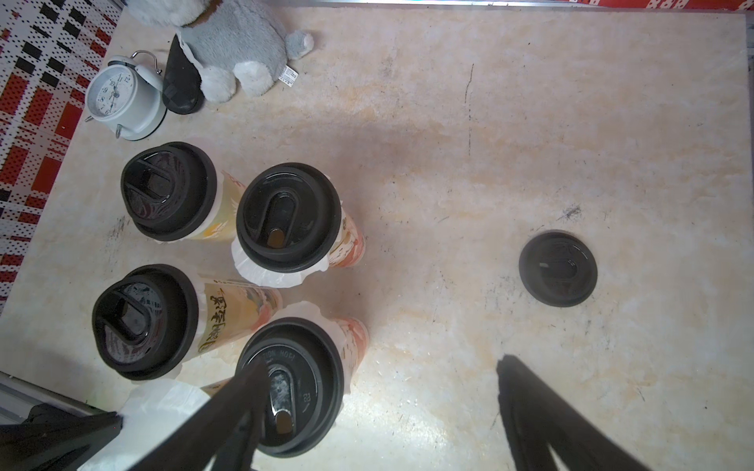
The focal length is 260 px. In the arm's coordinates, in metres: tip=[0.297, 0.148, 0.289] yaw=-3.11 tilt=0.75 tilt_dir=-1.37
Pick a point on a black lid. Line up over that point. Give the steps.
Black lid: pixel (289, 208)
Spot straight below the gripper: (411, 329)
Offset right in the image ≈ -0.090 m
Offset up in the image ≈ 0.099 m
Image right, in the arm's axes = (cos(yaw), sin(yaw)) = (cos(-3.11), sin(-3.11)) = (-1.000, -0.032)
Image up, in the arm's axes = (-sin(yaw), cos(yaw)) = (0.032, -1.000)
Move = offset right · image right + offset up · image up = -0.090 · (-1.000, -0.032) + 0.099 · (0.032, -1.000) = (0.093, -0.096) m
Target = tip + move = (0.297, 0.148) + (0.093, -0.096) = (0.390, 0.052) m
Length of the move = √(0.093² + (-0.096)²) = 0.134 m
Lined up before the move (within 0.02 m)? 0.134 ≥ 0.02, so no
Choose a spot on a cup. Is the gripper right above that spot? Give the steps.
Cup: pixel (169, 313)
Spot straight below the gripper: (411, 329)
Offset right in the image ≈ -0.190 m
Offset up in the image ≈ 0.020 m
Image right, in the arm's axes = (cos(yaw), sin(yaw)) = (cos(-3.11), sin(-3.11)) = (-1.000, -0.032)
Image up, in the arm's axes = (-sin(yaw), cos(yaw)) = (0.032, -1.000)
Move = offset right · image right + offset up · image up = -0.190 · (-1.000, -0.032) + 0.020 · (0.032, -1.000) = (0.191, -0.014) m
Target = tip + move = (0.297, 0.148) + (0.191, -0.014) = (0.488, 0.134) m
Length of the move = √(0.191² + (-0.014)²) = 0.192 m
Lined up (within 0.02 m)? 0.192 ≥ 0.02, so no
